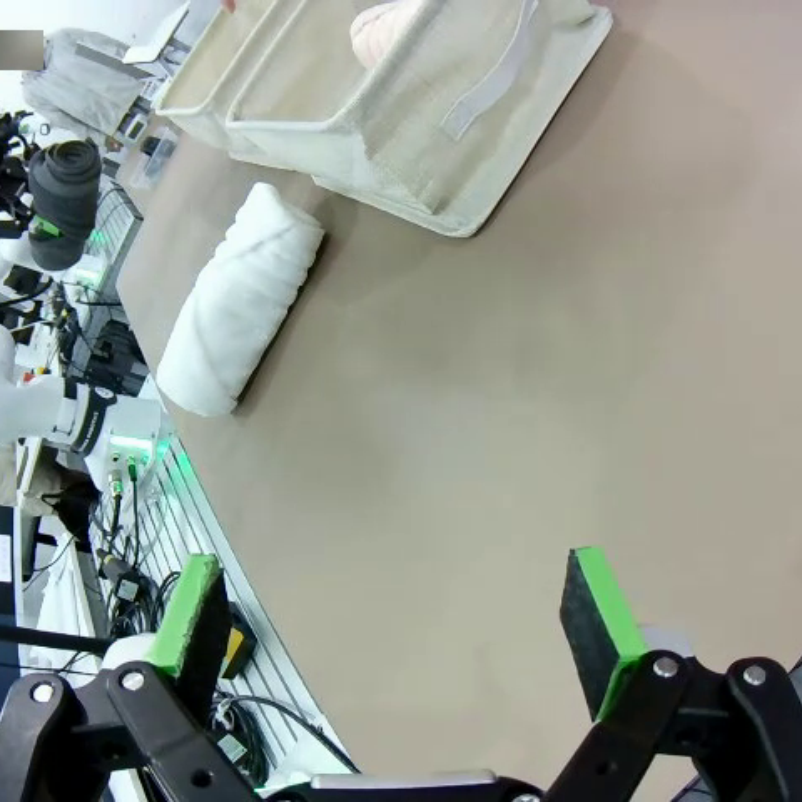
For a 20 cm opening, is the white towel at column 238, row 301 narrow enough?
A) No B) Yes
B
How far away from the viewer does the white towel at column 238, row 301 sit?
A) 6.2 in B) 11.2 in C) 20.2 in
C
